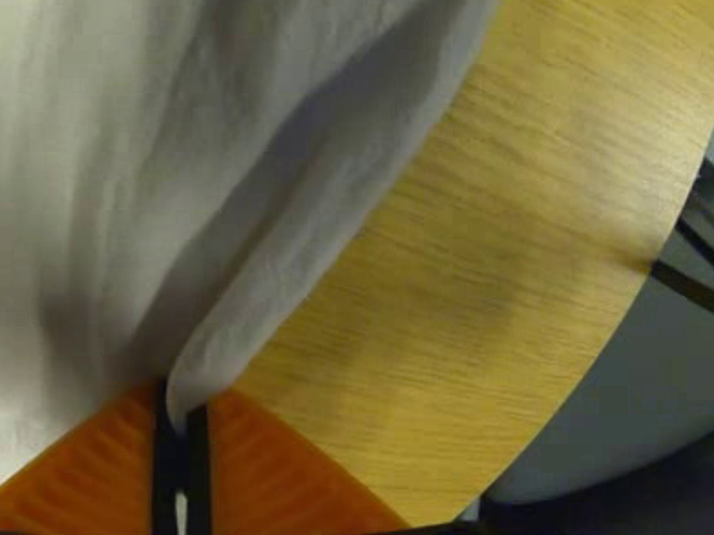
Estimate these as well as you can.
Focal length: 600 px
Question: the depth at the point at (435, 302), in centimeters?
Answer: Estimated at 15.6 centimeters.

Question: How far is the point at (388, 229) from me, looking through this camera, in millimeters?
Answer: Around 142 millimeters.

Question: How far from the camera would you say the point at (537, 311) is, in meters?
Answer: The point at (537, 311) sits about 0.164 meters away.

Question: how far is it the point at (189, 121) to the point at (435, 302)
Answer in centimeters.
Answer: Approximately 8.3 centimeters.

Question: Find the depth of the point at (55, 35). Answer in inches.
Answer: 4.0 inches, roughly.

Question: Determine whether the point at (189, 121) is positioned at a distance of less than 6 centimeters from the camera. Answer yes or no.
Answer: No

